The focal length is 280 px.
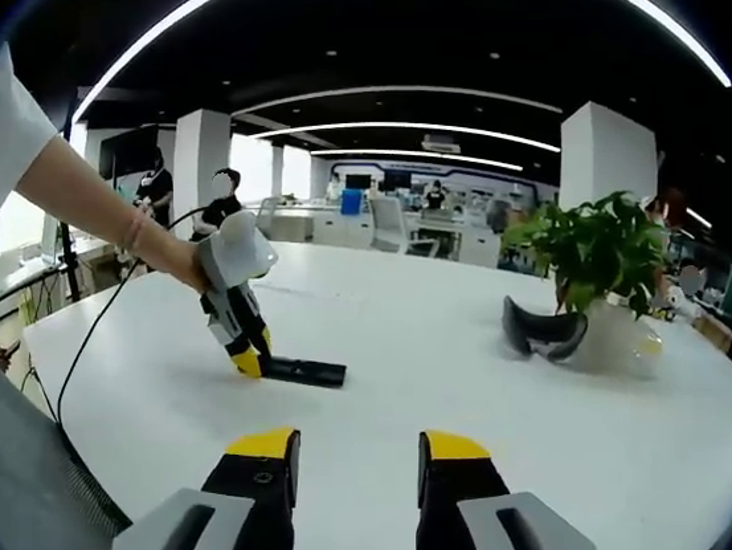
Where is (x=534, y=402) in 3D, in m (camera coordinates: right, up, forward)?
(0.229, -0.164, 0.297)

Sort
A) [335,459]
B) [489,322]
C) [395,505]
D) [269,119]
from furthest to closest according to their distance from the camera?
1. [269,119]
2. [489,322]
3. [335,459]
4. [395,505]

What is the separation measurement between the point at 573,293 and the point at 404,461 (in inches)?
16.06

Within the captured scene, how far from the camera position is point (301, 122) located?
455.9 centimetres

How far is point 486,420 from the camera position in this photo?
0.271 meters

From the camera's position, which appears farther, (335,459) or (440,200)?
(440,200)

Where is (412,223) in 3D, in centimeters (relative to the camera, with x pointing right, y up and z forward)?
(45.9, 51.4, 271.9)

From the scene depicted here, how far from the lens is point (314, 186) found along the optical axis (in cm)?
529.4

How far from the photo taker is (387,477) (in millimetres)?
200

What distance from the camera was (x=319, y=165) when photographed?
5241 mm

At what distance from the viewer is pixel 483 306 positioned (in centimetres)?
63.2

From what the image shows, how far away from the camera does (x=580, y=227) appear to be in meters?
0.377

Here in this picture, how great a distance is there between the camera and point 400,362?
0.390m

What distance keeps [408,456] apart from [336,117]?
511.6 cm

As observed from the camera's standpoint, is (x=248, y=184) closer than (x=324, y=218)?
No

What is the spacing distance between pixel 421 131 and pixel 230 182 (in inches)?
156.56

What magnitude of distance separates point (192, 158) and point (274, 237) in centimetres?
176.9

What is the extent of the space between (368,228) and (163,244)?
2.487 m

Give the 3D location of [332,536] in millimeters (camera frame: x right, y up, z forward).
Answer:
(-23, -194, 139)

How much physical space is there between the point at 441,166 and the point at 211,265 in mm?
5382

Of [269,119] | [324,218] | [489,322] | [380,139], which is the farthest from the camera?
[380,139]

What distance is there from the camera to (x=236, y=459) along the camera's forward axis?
0.219ft
